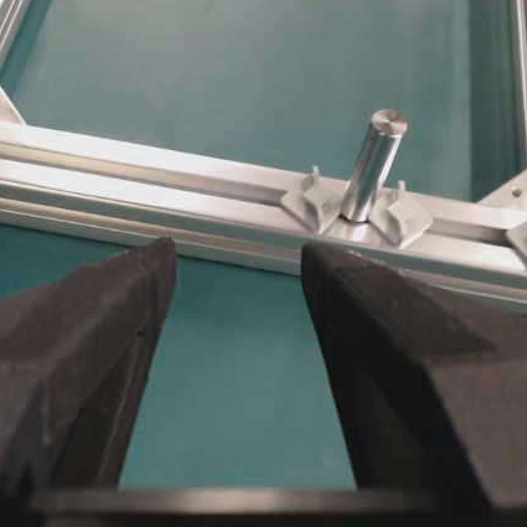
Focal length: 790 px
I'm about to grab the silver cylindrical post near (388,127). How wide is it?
1.1 centimetres
